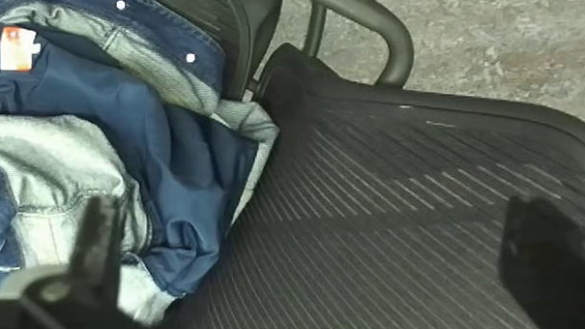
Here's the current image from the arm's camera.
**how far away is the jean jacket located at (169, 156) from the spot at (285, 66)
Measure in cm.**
24.2 cm

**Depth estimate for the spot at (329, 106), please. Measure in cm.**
75.7 cm

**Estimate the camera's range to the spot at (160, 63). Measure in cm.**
82.3 cm

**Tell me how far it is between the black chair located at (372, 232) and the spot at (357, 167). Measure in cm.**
7.0 cm

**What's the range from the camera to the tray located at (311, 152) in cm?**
I'd need a view that shows the tray, and this one doesn't.

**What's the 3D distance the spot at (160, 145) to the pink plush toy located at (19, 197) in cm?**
I can't find the pink plush toy in this picture.

